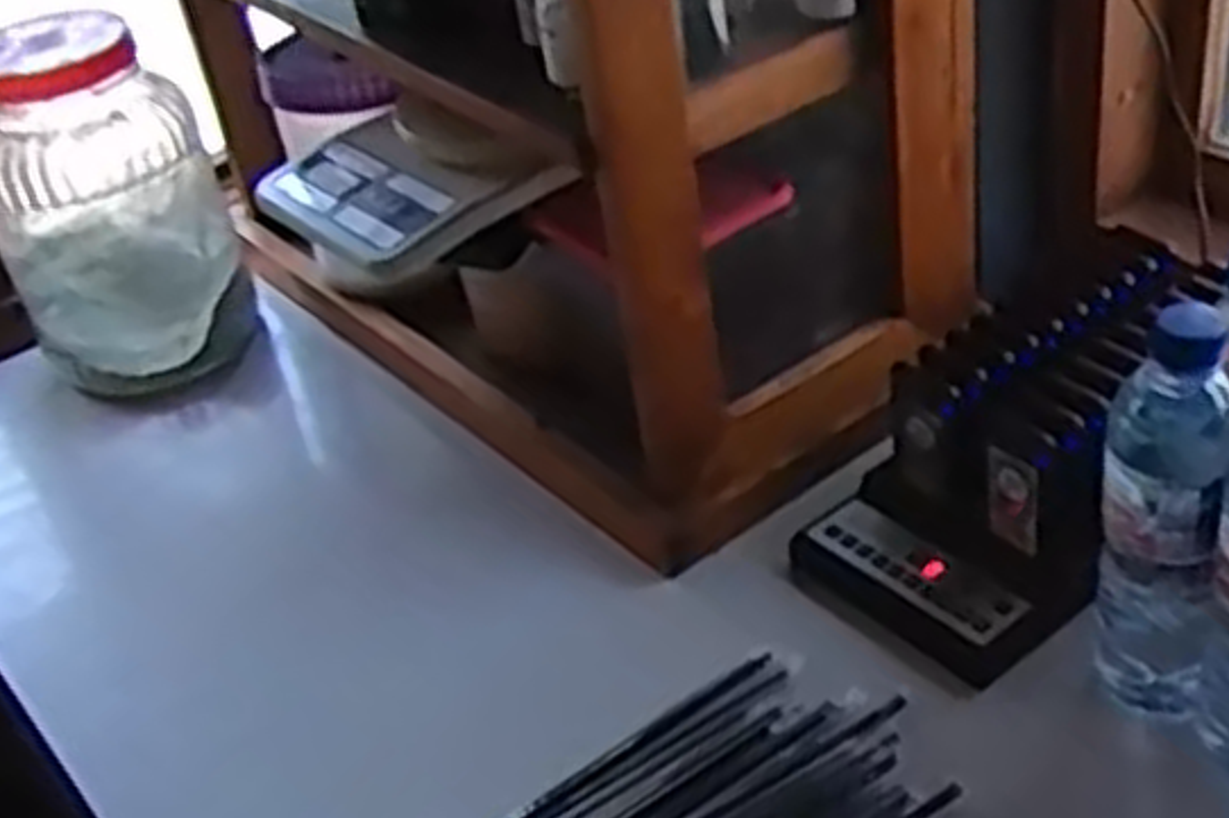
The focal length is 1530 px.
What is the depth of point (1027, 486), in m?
0.814
